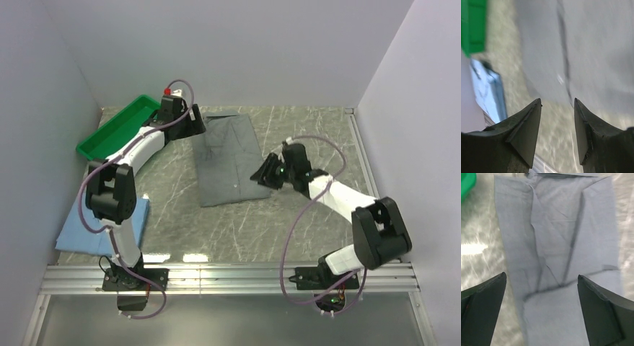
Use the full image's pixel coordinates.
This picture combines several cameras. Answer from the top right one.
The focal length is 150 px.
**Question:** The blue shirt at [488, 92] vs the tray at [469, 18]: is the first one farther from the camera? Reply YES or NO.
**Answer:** YES.

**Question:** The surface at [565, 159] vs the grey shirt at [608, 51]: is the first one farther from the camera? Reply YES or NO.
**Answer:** YES.

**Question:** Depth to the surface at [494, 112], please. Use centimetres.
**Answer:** Maybe 55.5 cm.

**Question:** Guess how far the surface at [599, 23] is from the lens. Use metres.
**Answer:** Maybe 0.192 m.

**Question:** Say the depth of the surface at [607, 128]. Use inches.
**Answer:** 2.8 in or so.

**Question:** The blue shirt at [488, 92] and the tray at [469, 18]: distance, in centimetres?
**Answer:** 24.1 cm or so.

